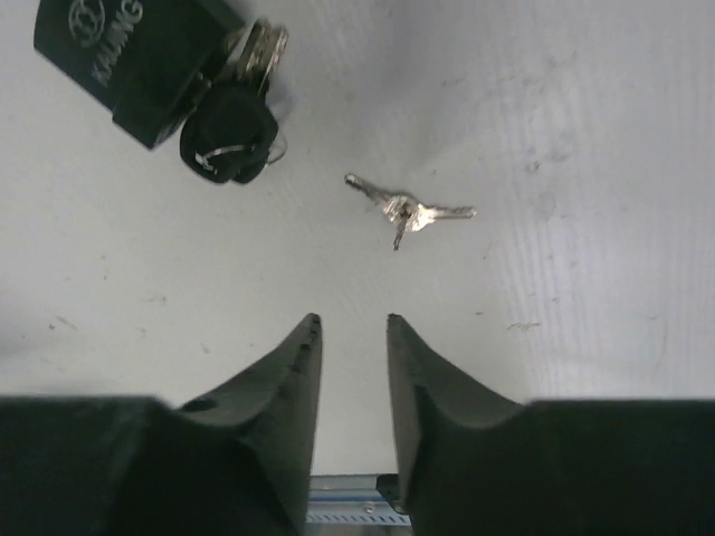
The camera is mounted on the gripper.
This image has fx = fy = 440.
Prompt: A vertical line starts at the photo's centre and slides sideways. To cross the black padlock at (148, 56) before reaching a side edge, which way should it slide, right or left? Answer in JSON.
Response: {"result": "left"}

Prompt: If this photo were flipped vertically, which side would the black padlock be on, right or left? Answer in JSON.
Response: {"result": "left"}

